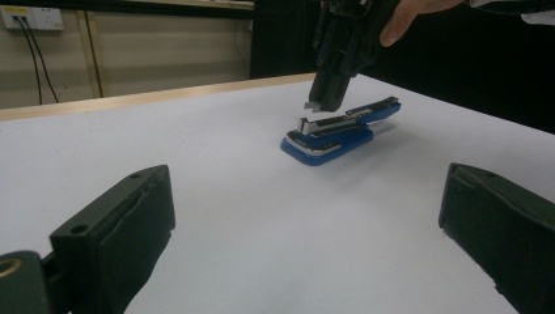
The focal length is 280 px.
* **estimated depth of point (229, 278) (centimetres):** 17.5
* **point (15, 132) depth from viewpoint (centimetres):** 27.9
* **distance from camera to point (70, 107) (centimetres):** 34.5
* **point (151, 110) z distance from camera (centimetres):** 36.8
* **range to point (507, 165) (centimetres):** 37.4
